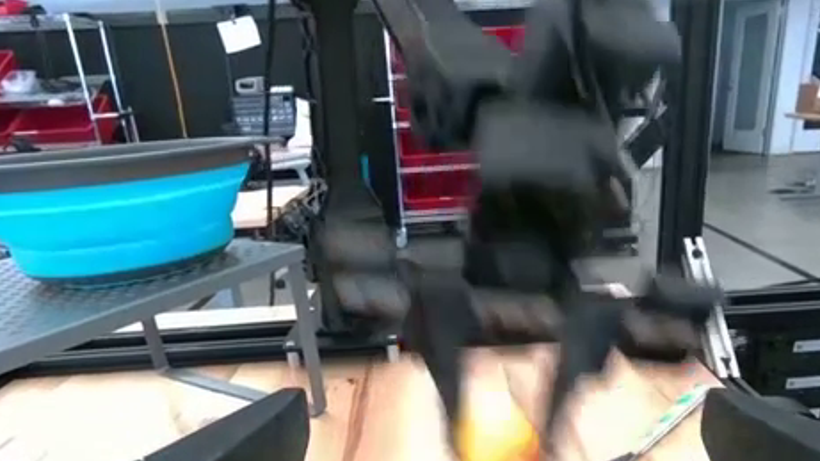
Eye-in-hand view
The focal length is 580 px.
How far ahead of the fingertips is the blue bowl at (104, 214), measured along the gripper's pointing direction (cm)? Round it. -> 24 centimetres.
Before grasping the blue bowl at (104, 214), should you move the gripper right? Return a boolean. -> False
